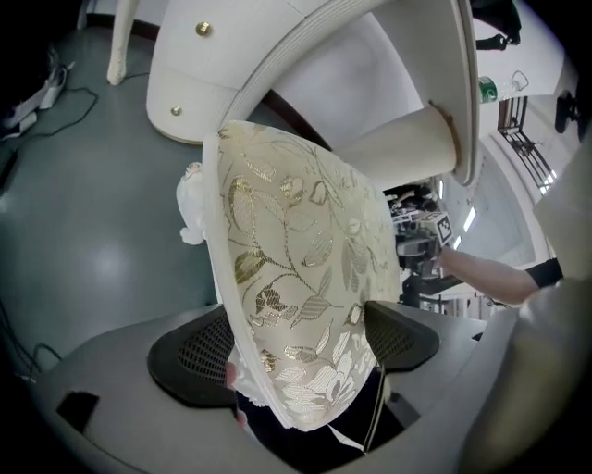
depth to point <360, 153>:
522 mm.
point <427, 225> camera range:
263 mm.
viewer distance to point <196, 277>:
348 mm.
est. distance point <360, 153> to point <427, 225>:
423 mm.
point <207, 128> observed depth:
319 mm.
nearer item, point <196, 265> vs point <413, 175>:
Point <196, 265>.
